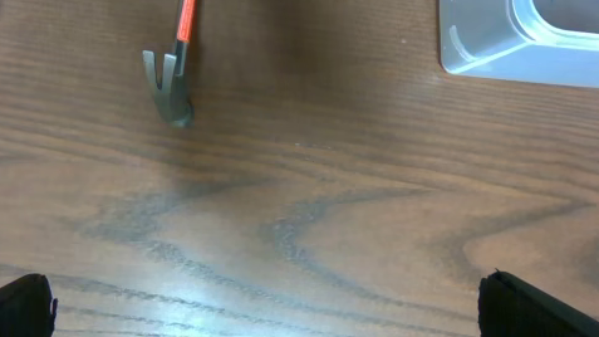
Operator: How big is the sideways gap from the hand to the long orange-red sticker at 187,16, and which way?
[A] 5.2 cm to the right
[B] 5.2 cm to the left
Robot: [B] 5.2 cm to the left
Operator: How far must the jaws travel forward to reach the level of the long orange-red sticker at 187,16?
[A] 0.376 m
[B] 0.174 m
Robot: [B] 0.174 m
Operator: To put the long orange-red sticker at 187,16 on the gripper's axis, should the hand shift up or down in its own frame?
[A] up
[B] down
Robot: [A] up
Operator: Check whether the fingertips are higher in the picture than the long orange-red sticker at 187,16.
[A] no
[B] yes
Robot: [A] no
